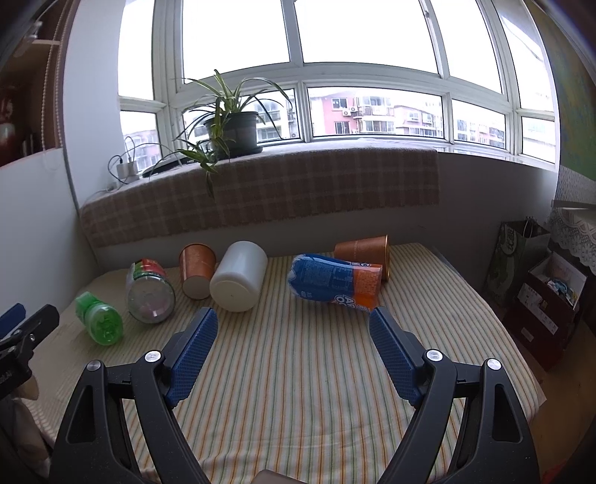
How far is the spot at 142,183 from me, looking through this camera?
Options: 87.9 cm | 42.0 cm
42.0 cm
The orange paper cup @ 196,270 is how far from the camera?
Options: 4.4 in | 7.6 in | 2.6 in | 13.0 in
13.0 in
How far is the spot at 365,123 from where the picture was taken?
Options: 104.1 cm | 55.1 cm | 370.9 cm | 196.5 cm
104.1 cm
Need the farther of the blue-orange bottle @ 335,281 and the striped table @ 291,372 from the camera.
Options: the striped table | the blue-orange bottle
the blue-orange bottle
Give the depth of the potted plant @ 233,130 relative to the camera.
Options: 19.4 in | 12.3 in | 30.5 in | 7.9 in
19.4 in
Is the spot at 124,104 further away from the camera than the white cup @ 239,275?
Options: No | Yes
Yes
